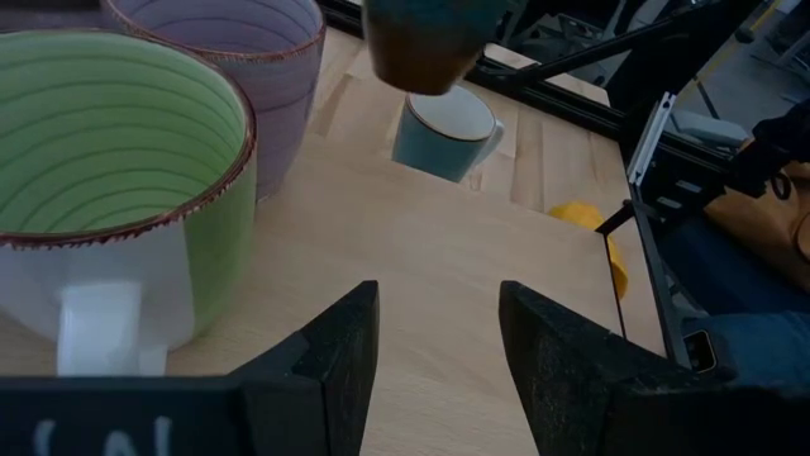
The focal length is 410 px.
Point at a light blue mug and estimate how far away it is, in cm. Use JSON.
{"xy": [451, 128], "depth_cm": 39.4}
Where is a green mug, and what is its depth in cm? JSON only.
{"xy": [128, 124], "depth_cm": 14.8}
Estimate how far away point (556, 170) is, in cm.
61.9
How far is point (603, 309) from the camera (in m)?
0.268
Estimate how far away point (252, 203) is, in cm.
14.2
